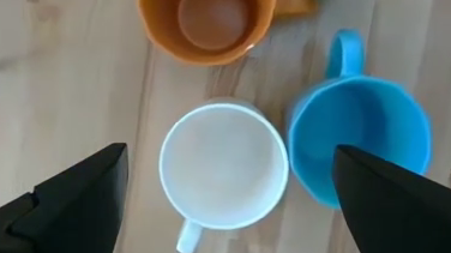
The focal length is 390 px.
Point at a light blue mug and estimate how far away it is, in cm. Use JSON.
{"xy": [356, 112], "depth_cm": 32.9}
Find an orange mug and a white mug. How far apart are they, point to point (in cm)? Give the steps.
Orange mug: at (210, 0), depth ≈ 33.4 cm
White mug: at (223, 162), depth ≈ 31.5 cm
Gap across the image ≈ 13.6 cm
Depth gap = 33.4 − 31.5 = 1.9 cm
Distance = √(gap across the image² + depth gap²) = √(13.6² + 1.9²) = 13.7 cm
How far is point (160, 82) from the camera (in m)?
0.350
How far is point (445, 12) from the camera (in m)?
0.323
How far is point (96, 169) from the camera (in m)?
0.087
